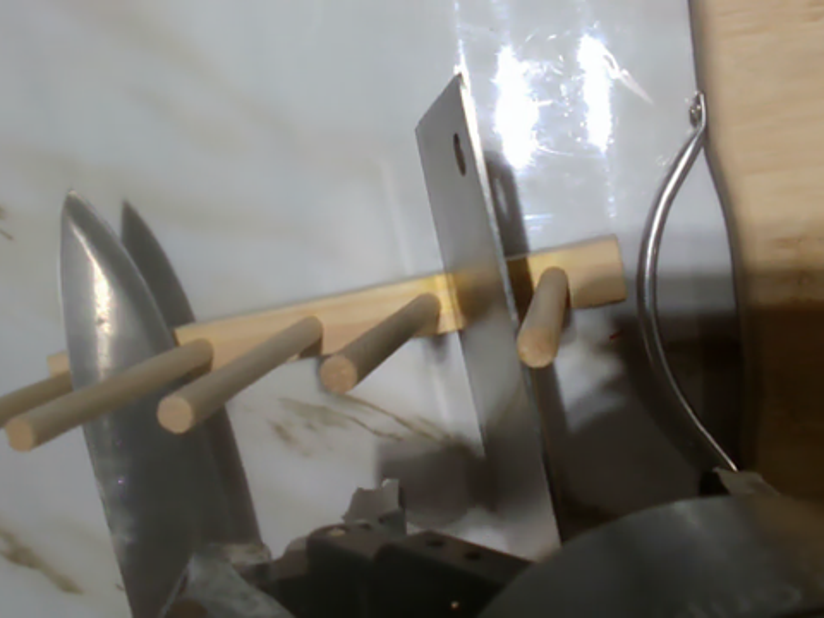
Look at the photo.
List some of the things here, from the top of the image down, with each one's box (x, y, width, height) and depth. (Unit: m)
metal knife: [415, 74, 145, 484]; 0.194 m
curved metal handle: [637, 93, 101, 379]; 0.260 m
metal knife: [60, 192, 179, 426]; 0.267 m

